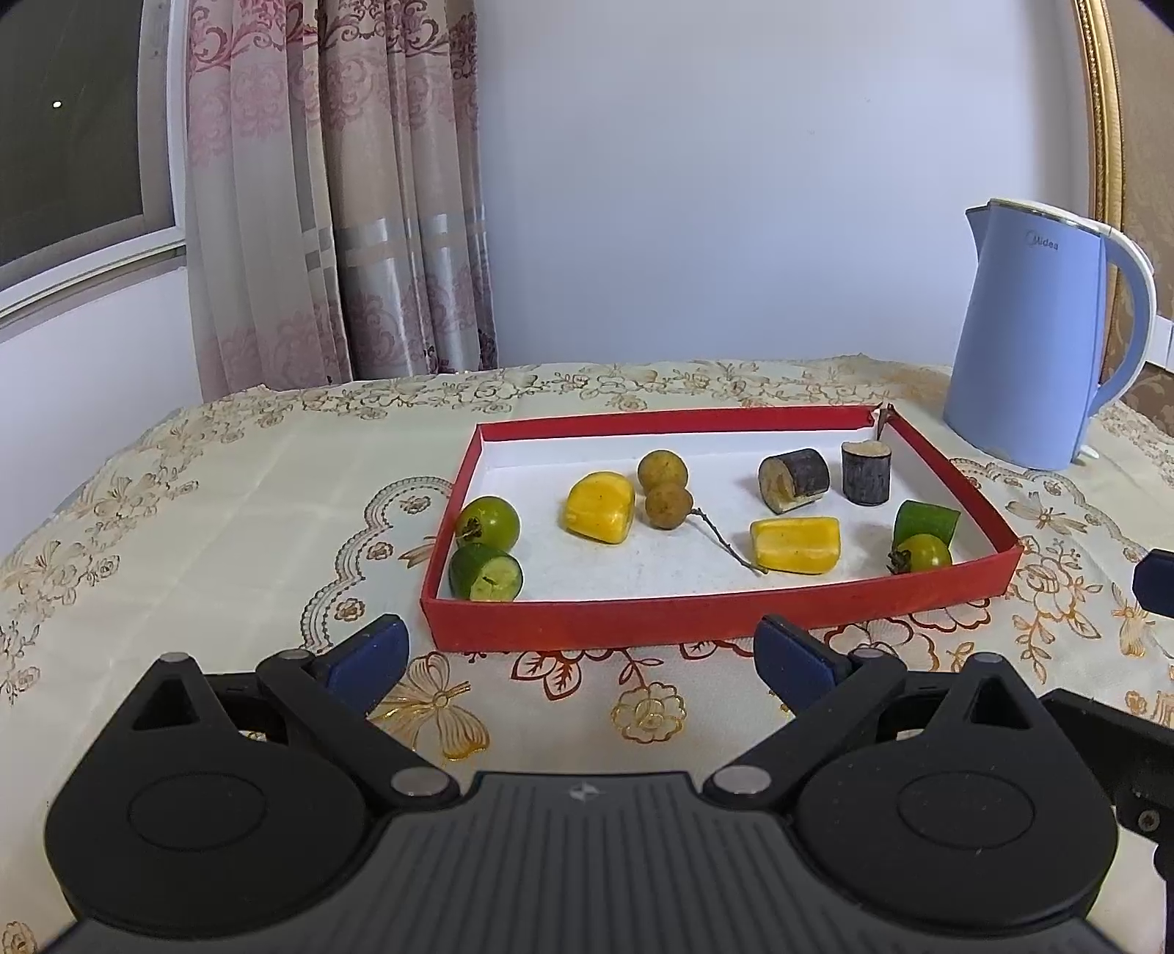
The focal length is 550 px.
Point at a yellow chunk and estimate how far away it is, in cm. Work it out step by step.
Pixel: (600, 507)
Edges: (590, 539), (610, 472)
Span in pixels = √((610 − 590)² + (539 − 472)²) = 70 px
Actual span ≈ 4.1 cm
Distance from the camera = focal length × actual span ÷ span in pixels = 550 × 4.1 ÷ 70 = 32.2 cm
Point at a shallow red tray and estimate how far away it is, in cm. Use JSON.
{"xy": [705, 613], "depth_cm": 23.1}
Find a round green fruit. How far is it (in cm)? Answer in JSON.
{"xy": [490, 522], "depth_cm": 28.7}
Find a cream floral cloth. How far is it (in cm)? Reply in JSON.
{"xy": [243, 478], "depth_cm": 40.3}
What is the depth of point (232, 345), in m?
0.71
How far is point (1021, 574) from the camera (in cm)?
25.4
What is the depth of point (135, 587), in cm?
28.0
